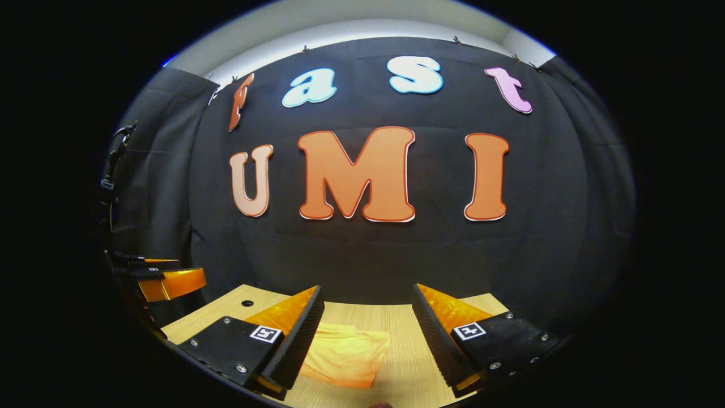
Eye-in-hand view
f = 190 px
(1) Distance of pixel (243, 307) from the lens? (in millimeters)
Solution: 480
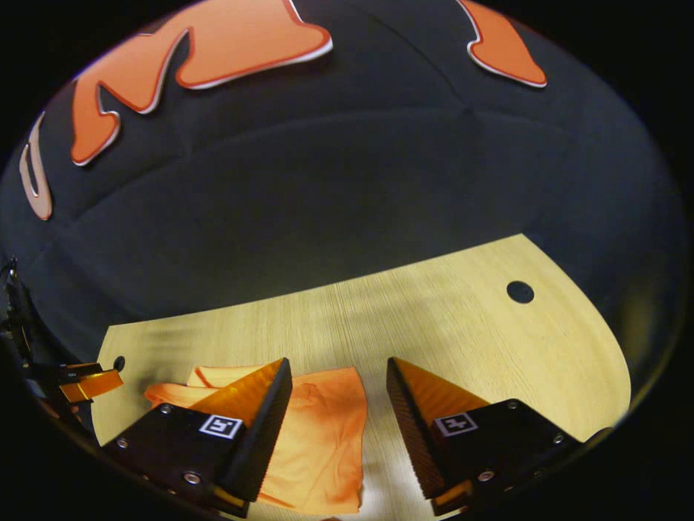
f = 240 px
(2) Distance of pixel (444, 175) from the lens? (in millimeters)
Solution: 281
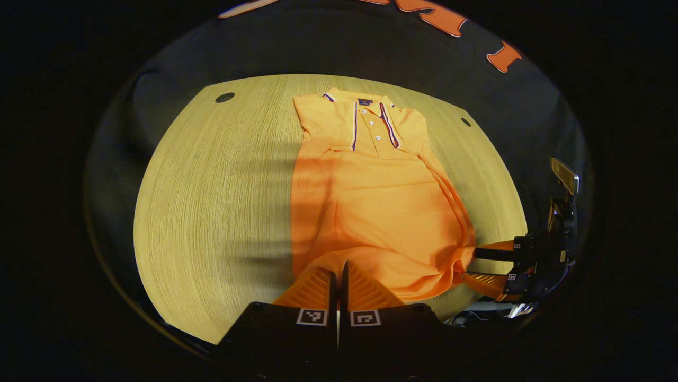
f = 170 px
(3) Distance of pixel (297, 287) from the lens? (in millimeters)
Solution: 100
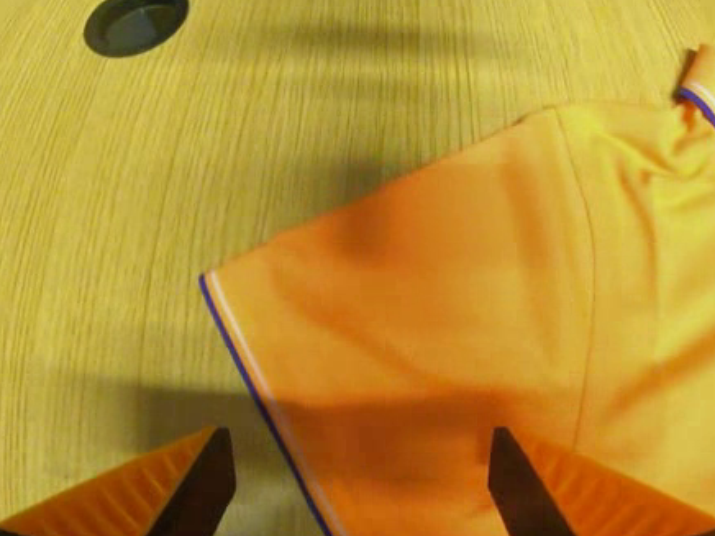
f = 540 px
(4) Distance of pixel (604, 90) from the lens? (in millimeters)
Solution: 214
